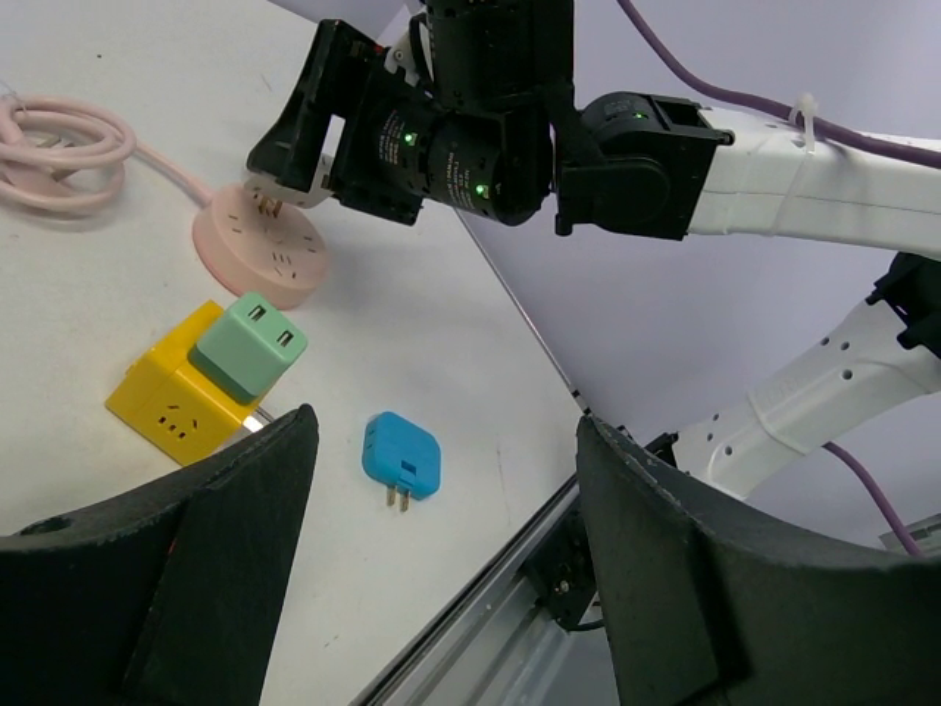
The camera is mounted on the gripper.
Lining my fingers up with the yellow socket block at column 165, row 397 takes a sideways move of 15.0 centimeters to the left.
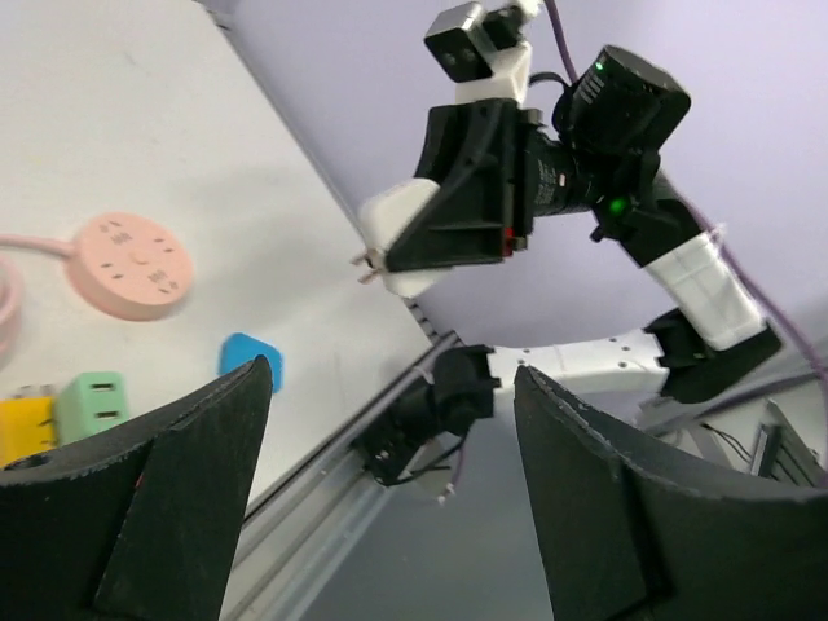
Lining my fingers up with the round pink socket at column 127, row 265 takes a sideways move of 24.9 centimeters to the left.
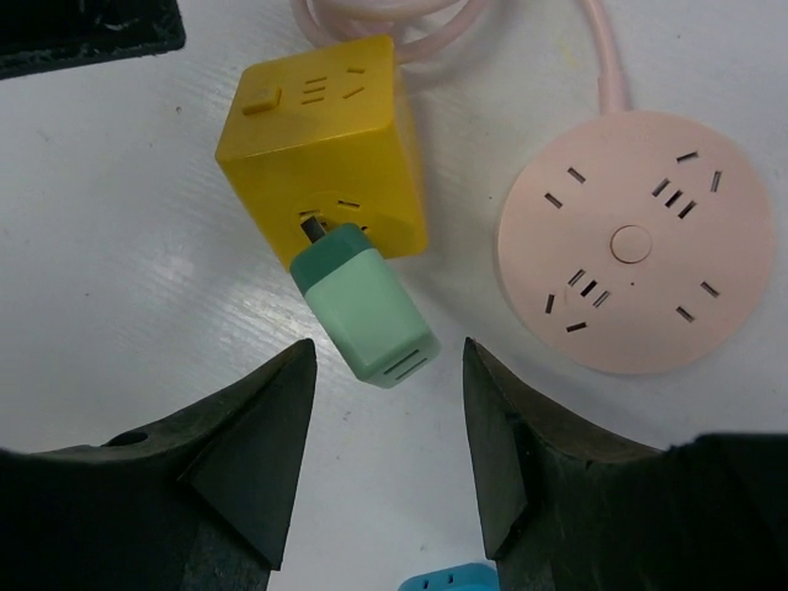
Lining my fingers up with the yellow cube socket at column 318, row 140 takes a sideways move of 2.1 centimeters to the left.
